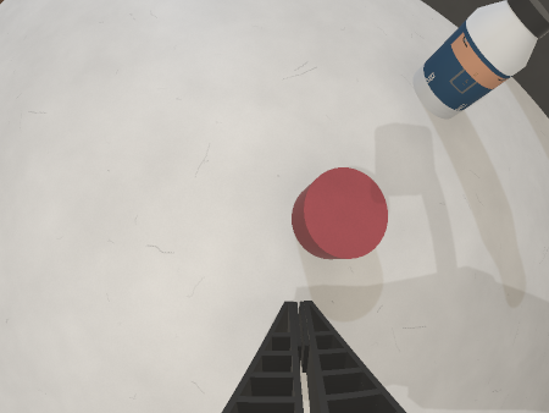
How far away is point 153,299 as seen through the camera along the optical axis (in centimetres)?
12.7

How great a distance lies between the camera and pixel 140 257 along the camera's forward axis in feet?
0.426

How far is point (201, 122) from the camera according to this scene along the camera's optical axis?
0.484ft

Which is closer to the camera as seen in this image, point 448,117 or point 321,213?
point 321,213

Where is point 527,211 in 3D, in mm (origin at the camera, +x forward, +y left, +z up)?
(181, -227, -7)

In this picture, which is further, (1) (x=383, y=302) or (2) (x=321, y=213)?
(1) (x=383, y=302)

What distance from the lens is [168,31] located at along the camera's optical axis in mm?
156

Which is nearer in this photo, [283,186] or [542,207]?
[283,186]

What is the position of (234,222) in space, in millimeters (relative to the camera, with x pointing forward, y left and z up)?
(141, 20, -8)

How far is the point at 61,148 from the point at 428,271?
0.766 ft

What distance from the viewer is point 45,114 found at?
0.433ft

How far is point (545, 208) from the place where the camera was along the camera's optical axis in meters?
0.189

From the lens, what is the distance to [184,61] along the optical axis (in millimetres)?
153

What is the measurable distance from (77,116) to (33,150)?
1.45 inches

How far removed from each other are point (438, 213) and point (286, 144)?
0.108m

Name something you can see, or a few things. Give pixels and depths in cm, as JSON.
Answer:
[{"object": "bottle", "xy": [482, 54], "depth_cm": 11.3}, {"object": "cylinder", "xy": [340, 215], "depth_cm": 12.4}]

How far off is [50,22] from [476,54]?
1.008 feet

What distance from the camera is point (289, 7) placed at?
175 mm
